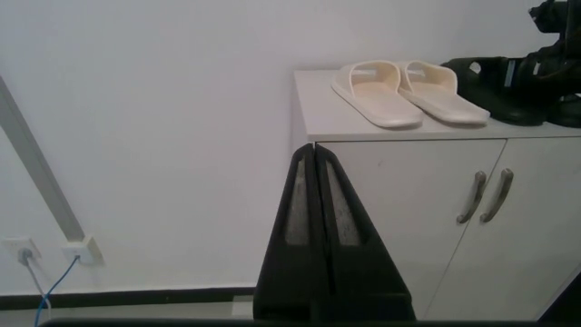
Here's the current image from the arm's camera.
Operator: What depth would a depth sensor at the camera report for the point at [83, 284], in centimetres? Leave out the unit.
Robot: 79.7
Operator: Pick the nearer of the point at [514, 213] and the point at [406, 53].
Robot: point at [514, 213]
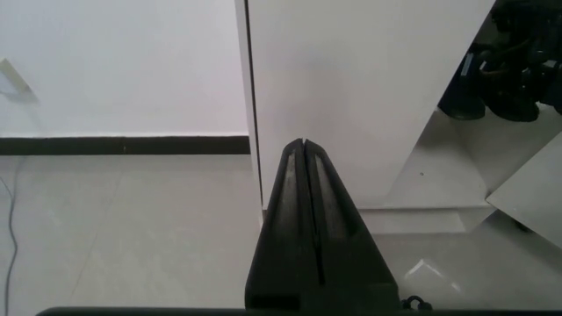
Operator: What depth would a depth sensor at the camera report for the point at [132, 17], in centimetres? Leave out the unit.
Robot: 48.5
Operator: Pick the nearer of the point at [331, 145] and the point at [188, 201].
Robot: point at [331, 145]
